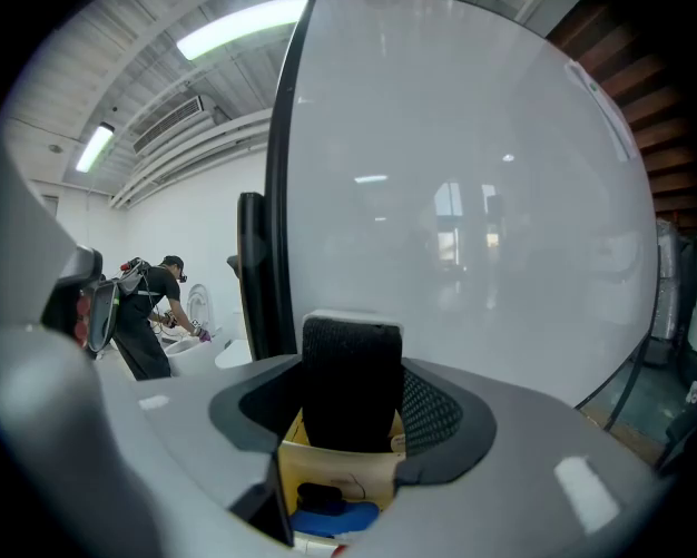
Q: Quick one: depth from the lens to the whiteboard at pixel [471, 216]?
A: 10.1 centimeters
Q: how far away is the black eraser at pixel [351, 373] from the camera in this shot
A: 8.3 centimeters
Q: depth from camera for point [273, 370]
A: 7.2 centimeters
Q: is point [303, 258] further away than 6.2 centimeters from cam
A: yes
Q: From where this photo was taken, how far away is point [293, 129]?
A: 10.9 centimeters
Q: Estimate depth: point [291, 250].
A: 12.1 centimeters
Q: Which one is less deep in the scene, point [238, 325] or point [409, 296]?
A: point [409, 296]
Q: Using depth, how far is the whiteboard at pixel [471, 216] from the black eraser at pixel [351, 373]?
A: 13.1 centimeters
